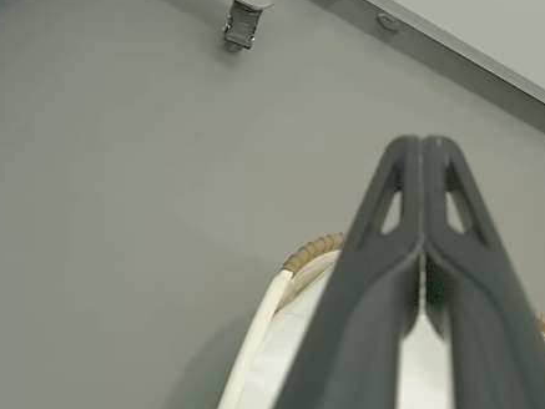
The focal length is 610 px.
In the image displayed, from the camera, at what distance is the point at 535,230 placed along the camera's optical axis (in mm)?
748

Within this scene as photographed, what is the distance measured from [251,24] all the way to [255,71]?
0.190ft

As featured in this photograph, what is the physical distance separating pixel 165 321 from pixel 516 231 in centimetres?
44.3

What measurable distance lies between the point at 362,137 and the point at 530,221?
253 mm

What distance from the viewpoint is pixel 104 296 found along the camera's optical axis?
545 mm

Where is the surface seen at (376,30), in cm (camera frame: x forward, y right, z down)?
(86.3, 15.1, -25.6)

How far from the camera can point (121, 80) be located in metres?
0.669

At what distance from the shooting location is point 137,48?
2.295ft

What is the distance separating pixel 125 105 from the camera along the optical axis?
656mm

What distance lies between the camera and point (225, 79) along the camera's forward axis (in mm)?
718

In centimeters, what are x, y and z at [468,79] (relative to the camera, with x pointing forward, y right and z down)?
(87.7, 29.8, -19.2)

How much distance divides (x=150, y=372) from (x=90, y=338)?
5.4 centimetres

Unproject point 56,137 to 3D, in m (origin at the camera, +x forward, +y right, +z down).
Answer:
(0.611, -0.196, -0.064)

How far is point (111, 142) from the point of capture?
0.626 meters

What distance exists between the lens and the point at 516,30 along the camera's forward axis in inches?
29.01

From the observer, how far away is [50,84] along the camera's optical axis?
0.640 meters
